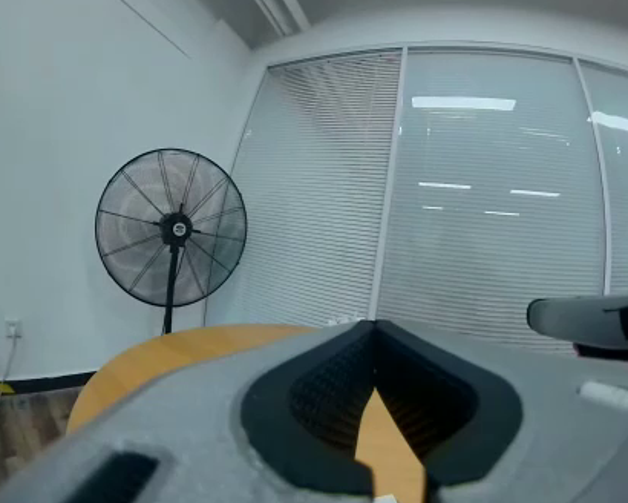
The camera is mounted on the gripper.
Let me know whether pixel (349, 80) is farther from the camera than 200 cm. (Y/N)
N

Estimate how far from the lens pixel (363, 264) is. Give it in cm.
It's roughly 106.8 cm from the lens.

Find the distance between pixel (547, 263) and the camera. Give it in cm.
Roughly 68.5 cm.

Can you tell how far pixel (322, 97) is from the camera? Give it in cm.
124.2 cm or so.

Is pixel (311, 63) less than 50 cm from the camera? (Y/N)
N

